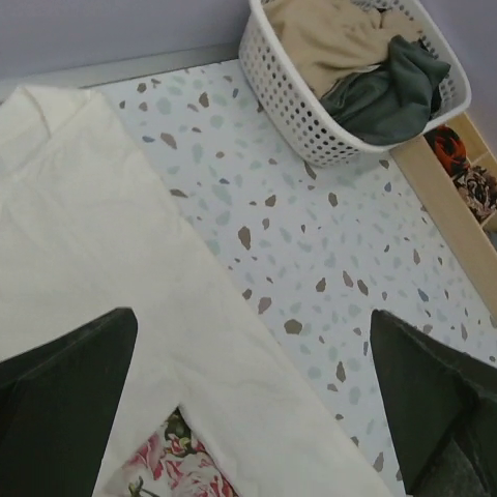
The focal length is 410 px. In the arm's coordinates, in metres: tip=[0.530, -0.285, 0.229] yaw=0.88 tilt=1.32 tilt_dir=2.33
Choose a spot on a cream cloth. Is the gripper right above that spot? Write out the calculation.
Cream cloth: at (330, 38)
Where the gripper would land: (140, 385)
Error right in the image ~ 0.147 m
Error up in the image ~ 0.392 m
Image right, in the arm's axes = (cos(yaw), sin(yaw)) = (cos(0.88), sin(0.88)) = (0.637, 0.771)
Image up, in the arm's axes = (-sin(yaw), cos(yaw)) = (-0.771, 0.637)
Move = error right * image right + error up * image up = 0.147 * (0.637, 0.771) + 0.392 * (-0.771, 0.637) = (-0.209, 0.363) m
New position = tip + move = (0.530, -0.285) + (-0.209, 0.363) = (0.321, 0.078) m
Distance to move = sqrt((-0.209)**2 + 0.363**2) = 0.419 m
Lined up (within 0.02 m)? 0.419 >= 0.02, so no
